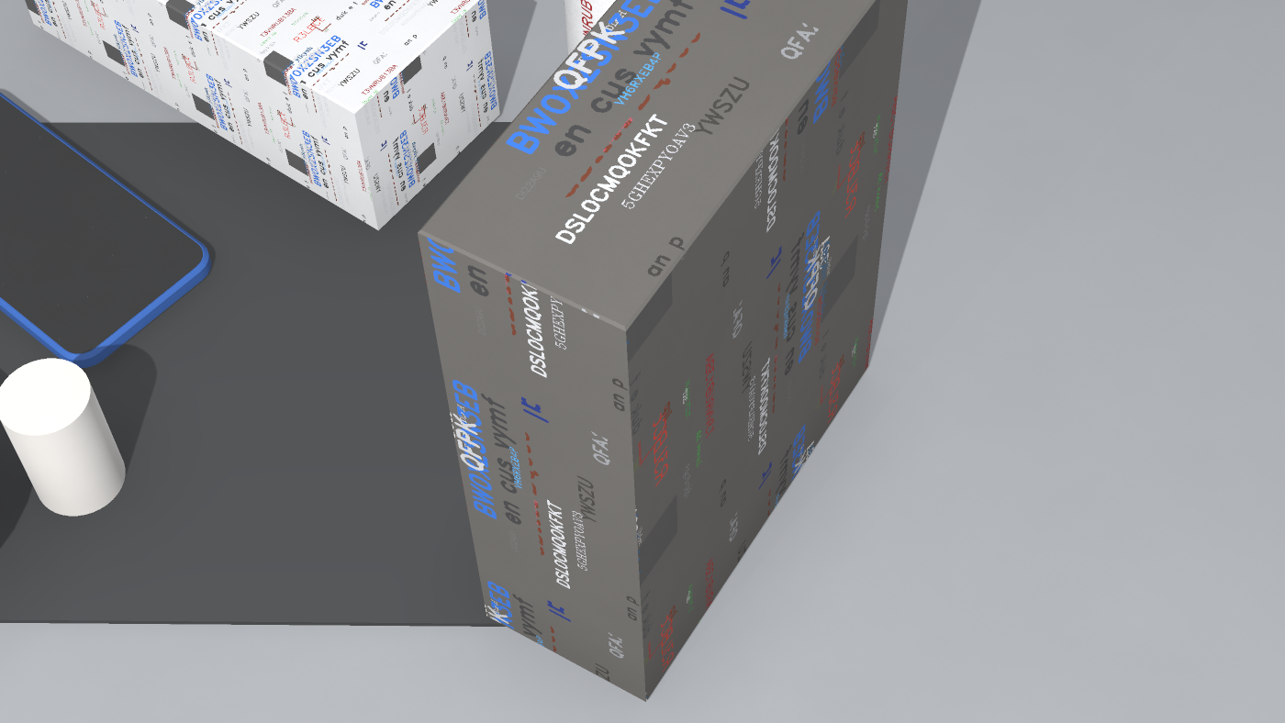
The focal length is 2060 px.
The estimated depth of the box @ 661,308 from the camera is 0.541 metres.
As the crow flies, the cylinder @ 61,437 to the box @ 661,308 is 0.267 metres.
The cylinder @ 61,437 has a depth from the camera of 0.708 metres.
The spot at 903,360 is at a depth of 0.780 metres.
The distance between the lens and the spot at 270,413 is 0.771 metres.
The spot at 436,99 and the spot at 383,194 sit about 0.043 metres from each other.
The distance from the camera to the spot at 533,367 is 0.566 metres.
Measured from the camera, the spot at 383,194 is 0.809 metres away.
